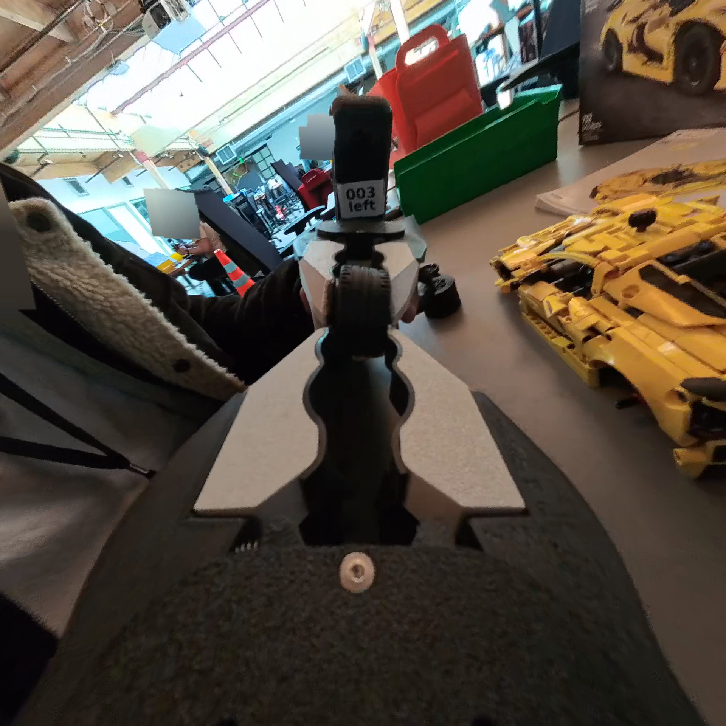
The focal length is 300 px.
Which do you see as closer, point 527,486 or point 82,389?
point 527,486

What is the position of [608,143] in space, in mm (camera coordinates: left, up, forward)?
(-395, 354, 491)

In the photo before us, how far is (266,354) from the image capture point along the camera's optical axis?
37.1 cm

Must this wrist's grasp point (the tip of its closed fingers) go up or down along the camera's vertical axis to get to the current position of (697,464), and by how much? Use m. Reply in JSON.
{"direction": "down", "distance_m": 0.060}

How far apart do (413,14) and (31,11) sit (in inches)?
185.05

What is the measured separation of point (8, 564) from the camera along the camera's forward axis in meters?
0.189

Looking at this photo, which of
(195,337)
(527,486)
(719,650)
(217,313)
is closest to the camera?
(527,486)

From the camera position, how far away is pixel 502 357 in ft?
0.848

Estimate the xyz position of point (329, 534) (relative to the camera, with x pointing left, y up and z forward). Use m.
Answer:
(0.020, -0.103, 0.183)

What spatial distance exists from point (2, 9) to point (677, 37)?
5432 mm

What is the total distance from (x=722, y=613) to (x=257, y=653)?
0.174m

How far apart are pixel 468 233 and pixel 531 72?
0.667 metres

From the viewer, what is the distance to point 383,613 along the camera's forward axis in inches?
1.78

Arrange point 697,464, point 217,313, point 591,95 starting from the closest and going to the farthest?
point 697,464, point 217,313, point 591,95

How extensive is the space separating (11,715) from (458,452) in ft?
0.811

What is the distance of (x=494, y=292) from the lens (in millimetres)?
333

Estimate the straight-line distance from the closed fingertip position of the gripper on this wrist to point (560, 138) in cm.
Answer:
77.0

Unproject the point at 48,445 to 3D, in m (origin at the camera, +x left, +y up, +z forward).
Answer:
(0.222, -0.059, 0.215)

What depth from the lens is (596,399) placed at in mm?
195

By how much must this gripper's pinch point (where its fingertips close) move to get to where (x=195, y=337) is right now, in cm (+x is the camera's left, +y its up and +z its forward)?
(18.4, 1.3, 18.5)

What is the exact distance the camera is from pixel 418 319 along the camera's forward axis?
1.186ft

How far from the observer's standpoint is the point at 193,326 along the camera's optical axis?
0.343 meters

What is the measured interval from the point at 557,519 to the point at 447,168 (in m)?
0.633

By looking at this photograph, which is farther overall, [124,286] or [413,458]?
[124,286]

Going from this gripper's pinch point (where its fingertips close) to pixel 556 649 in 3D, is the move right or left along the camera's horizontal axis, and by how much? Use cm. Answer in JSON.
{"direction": "right", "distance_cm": 2.7}

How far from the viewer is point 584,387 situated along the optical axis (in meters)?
0.205

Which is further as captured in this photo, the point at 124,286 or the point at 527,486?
the point at 124,286
